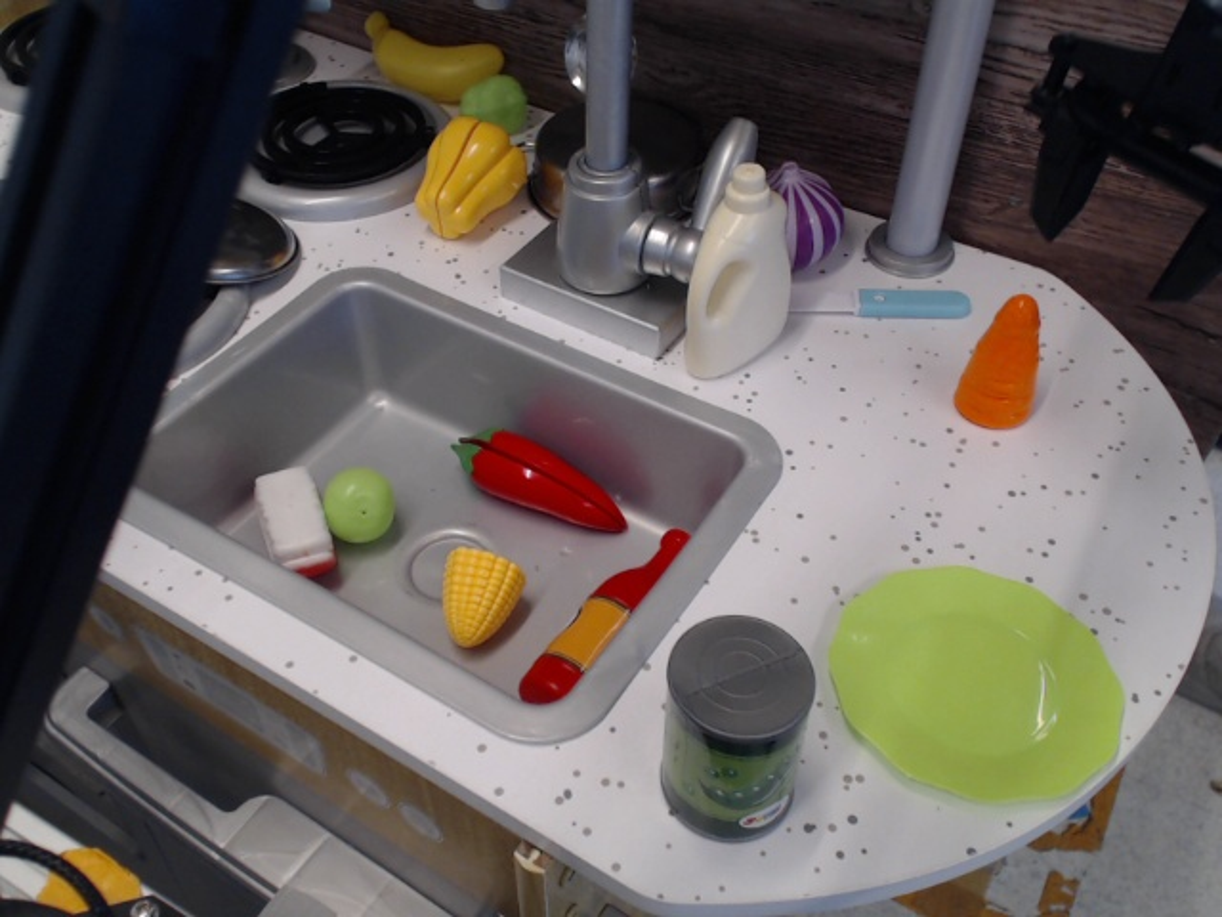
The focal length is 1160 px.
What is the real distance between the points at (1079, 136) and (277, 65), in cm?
33.5
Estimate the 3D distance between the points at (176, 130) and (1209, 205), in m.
0.351
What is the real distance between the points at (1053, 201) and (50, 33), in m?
0.368
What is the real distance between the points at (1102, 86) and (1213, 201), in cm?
5.6
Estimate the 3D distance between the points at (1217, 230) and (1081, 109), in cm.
6.1
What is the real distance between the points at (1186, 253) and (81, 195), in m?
0.370
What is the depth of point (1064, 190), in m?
0.415
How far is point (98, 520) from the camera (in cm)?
15.7
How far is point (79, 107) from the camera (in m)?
0.127
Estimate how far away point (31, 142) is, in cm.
13.4
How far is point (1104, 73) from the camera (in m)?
0.387
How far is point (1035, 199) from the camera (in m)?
0.426
